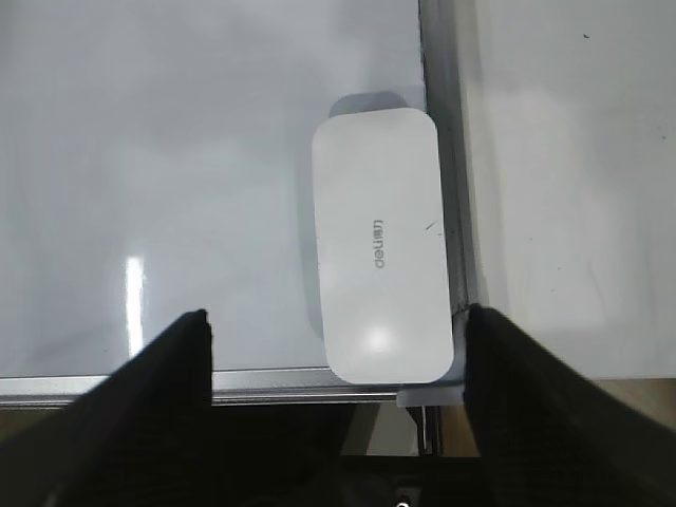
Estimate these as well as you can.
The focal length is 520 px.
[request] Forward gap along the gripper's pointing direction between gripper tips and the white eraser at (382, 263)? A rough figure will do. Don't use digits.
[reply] twelve centimetres
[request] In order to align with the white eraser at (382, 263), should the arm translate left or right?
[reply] right
